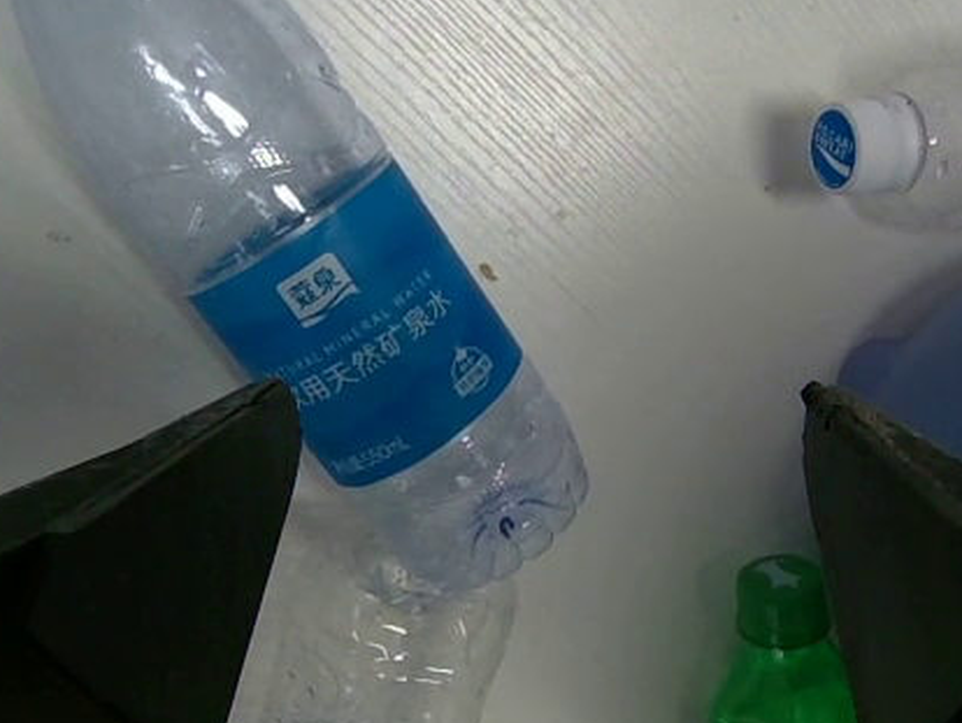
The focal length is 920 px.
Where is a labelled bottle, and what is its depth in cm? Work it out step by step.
Position in the image: (221, 145)
Opposite edges: (130, 239), (343, 89)
Span in the image = sqrt((343 - 130)**2 + (239 - 89)**2) = 261 px
Physical span ~ 6.4 cm
Distance = focal length * physical span / span in the image = 920 * 6.4 / 261 = 22.6 cm
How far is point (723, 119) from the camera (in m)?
0.303
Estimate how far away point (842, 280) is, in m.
0.330
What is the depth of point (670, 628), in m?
0.336
